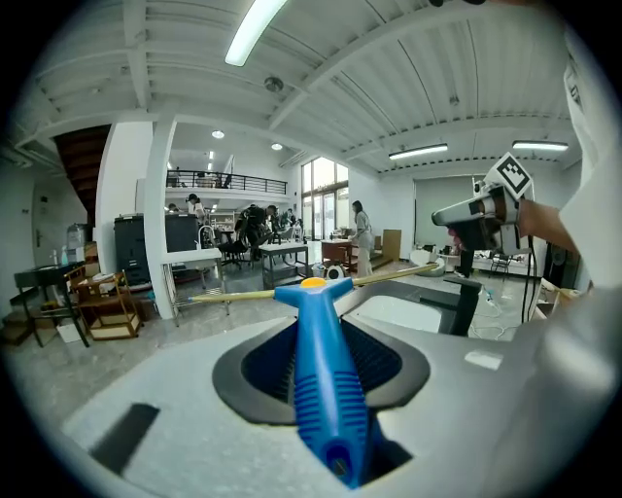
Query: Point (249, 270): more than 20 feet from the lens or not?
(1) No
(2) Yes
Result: (1)
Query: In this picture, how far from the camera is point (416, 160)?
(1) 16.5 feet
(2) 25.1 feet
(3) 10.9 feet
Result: (3)
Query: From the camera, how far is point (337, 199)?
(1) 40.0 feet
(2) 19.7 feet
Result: (2)
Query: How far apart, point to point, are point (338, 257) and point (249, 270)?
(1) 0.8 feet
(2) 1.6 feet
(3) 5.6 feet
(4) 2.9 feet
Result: (3)
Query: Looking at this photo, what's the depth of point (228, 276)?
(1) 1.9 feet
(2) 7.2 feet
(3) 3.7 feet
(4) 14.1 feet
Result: (2)
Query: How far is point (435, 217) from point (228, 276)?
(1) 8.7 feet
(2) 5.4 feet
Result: (1)
